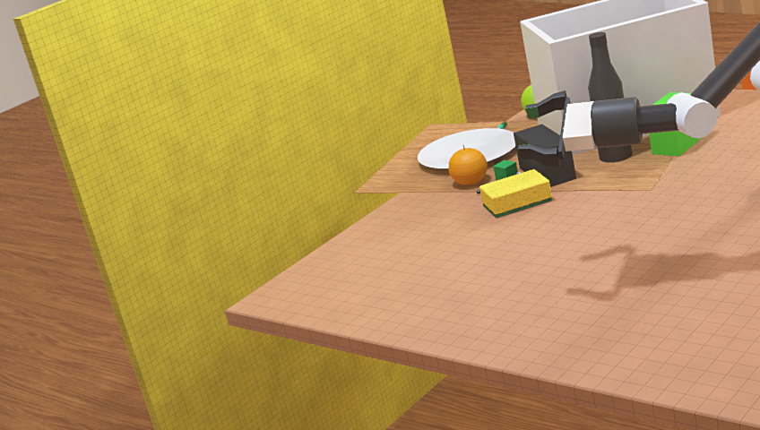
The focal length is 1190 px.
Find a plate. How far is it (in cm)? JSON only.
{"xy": [476, 138], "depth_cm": 239.9}
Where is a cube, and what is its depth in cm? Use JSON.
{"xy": [505, 169], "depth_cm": 216.0}
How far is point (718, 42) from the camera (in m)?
4.794
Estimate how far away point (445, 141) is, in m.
2.411
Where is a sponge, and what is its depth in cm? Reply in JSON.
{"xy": [515, 193], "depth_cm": 203.2}
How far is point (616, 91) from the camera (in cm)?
210.3
